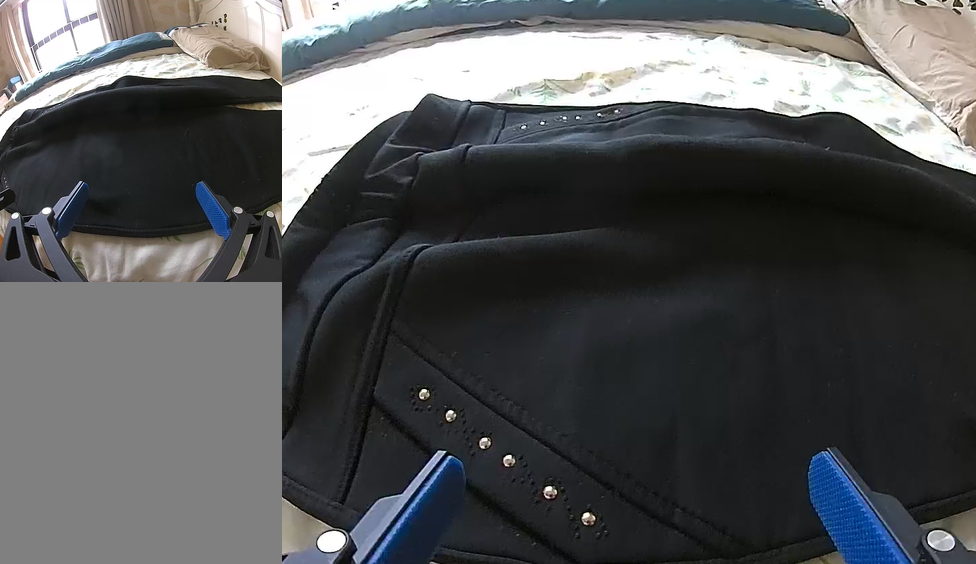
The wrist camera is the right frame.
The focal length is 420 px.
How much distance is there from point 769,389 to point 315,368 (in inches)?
7.68

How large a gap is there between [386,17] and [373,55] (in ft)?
0.299

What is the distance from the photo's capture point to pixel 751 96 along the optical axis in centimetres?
41.7

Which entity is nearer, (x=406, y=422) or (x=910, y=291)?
(x=406, y=422)

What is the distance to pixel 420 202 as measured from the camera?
0.217 m

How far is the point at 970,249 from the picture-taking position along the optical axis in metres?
0.221

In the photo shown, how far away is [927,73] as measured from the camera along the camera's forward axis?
490 mm

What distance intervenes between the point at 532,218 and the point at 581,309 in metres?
0.064

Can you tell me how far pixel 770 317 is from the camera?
0.179 metres

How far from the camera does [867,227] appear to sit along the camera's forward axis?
22.1 cm

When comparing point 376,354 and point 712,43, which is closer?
point 376,354

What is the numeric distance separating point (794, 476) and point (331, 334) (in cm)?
20.1

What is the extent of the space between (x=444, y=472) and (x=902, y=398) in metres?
0.182

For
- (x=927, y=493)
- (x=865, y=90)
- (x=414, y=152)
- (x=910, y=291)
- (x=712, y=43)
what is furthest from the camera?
(x=712, y=43)

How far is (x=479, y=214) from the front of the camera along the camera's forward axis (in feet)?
0.709

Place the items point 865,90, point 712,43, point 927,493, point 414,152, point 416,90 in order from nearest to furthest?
point 927,493, point 414,152, point 416,90, point 865,90, point 712,43

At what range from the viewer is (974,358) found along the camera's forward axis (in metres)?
0.166

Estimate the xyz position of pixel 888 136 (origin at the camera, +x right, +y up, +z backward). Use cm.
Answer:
(29.0, 17.5, -38.9)

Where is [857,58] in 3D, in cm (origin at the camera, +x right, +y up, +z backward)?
(43.7, 45.5, -64.6)

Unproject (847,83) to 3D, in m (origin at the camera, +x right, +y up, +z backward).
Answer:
(0.326, 0.314, -0.525)

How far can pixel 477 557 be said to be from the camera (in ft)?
0.363

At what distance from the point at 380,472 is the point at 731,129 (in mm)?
321

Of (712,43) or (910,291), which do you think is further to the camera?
(712,43)
